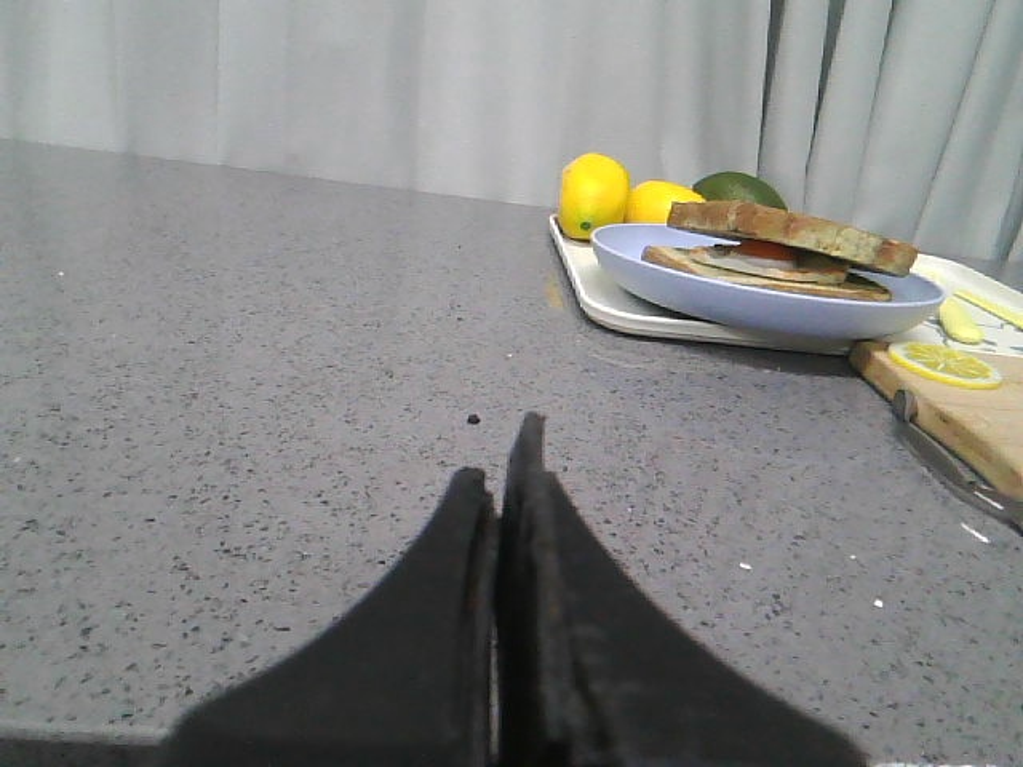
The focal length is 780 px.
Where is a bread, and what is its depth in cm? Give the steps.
Location: (868, 251)
Edge pixels: (673, 206), (915, 259)
Span in the image = √((915 − 673)² + (259 − 206)²) = 248 px
True span ≈ 15.6 cm
Depth = focal length × true span / span in the image = 780 × 15.6 / 248 = 49.1 cm
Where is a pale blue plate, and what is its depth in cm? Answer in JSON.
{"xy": [732, 304], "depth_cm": 43.0}
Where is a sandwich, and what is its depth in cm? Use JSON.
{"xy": [787, 251], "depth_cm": 49.6}
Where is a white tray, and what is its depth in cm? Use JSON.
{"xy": [662, 323], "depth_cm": 45.6}
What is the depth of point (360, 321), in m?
0.434
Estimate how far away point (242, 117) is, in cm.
73.5
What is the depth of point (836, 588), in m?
0.266
